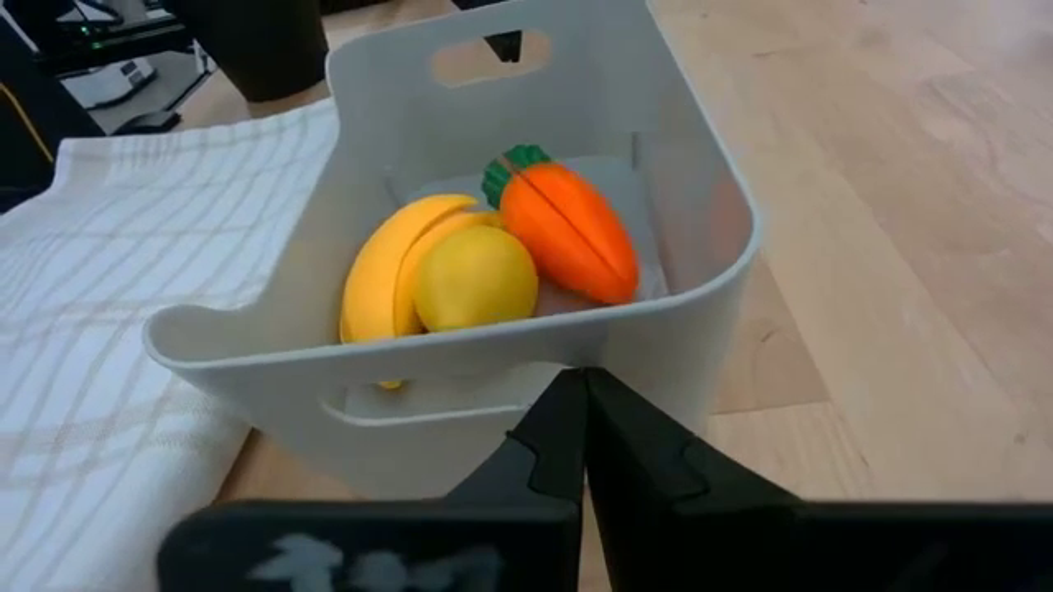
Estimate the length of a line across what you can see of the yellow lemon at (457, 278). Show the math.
Actual size ≈ 4.2 cm
Endpoints: (415, 286), (533, 266)
Size in the image = √((533 − 415)² + (286 − 266)²) = 120 px
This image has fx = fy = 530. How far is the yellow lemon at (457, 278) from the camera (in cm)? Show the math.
Distance = focal length × actual size ÷ size in the image = 530 × 4.2 ÷ 120 = 18.6 cm
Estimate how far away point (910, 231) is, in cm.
20.1
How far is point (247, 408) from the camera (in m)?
0.119
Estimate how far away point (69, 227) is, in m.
0.291
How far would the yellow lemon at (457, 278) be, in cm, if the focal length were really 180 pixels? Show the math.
Distance = focal length × actual size ÷ size in the image = 180 × 4.2 ÷ 120 = 6.3 cm
